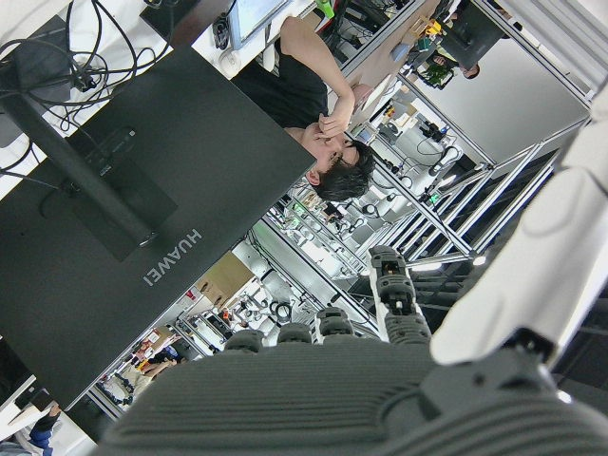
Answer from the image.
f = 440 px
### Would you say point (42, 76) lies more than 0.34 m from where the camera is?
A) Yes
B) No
A

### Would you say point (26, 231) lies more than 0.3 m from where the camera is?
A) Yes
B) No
A

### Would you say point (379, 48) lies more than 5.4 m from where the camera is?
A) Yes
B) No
B

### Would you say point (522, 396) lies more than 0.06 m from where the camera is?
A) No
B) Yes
B

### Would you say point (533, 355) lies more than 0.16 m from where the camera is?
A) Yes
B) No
B

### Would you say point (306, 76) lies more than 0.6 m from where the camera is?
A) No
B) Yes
B

